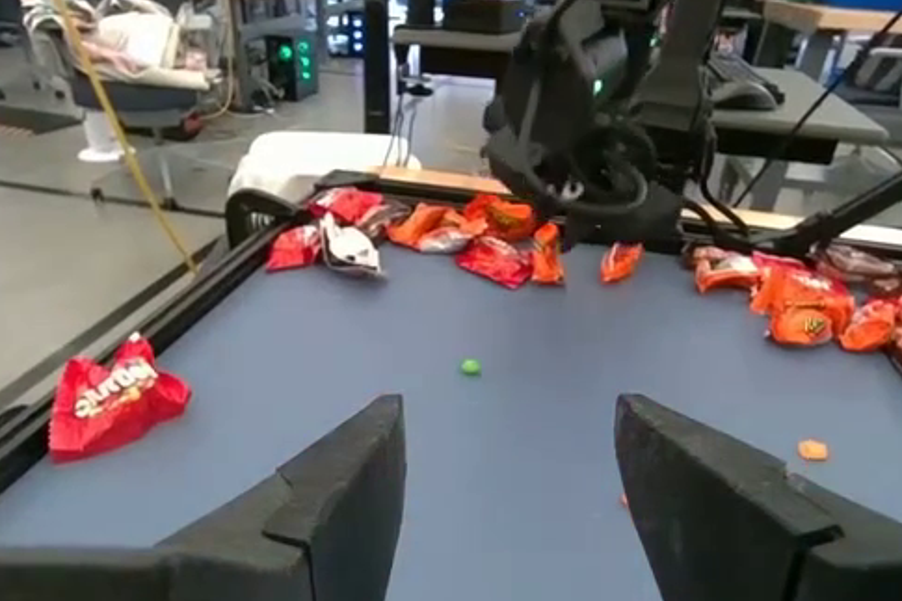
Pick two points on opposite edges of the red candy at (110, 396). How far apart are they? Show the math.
True size ≈ 4.9 cm
Edges: (99, 366), (128, 442)
Apparent size = sqrt((128 - 99)^2 + (442 - 366)^2) = 81 px
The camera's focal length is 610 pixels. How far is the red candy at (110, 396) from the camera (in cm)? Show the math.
Depth = focal length * true size / apparent size = 610 * 4.9 / 81 = 36.9 cm
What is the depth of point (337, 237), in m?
0.560
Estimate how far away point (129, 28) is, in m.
2.657
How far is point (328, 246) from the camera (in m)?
0.560
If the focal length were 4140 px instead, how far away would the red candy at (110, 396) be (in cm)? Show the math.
Depth = focal length * true size / apparent size = 4140 * 4.9 / 81 = 250.4 cm
